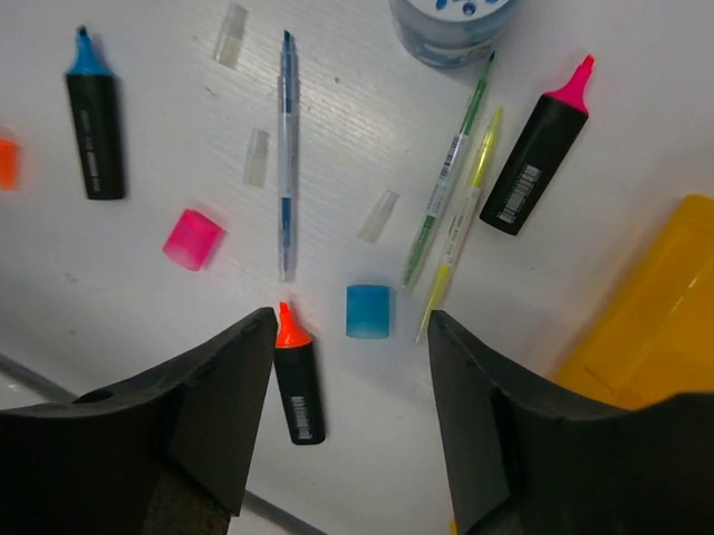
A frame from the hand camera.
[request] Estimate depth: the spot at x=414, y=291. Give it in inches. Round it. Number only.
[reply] 11
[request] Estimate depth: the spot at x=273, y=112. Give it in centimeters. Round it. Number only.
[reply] 26
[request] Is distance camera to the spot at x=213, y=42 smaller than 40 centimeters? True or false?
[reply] true
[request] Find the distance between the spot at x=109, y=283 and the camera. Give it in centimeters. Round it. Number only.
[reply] 29
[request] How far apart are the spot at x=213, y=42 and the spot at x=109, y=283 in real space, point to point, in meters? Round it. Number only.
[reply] 0.17
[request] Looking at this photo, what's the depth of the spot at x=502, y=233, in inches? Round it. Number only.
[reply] 10
